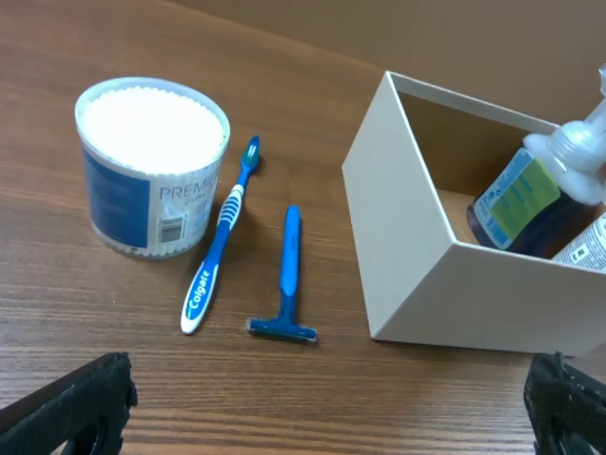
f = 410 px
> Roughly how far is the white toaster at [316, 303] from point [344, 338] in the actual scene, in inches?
I don't see a white toaster.
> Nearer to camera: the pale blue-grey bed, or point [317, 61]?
This photo doesn't show any pale blue-grey bed.
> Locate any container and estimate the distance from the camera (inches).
[400, 216], 10.0 inches
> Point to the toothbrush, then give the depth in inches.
[220, 234], 11.0 inches
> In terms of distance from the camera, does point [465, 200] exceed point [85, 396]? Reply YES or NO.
YES
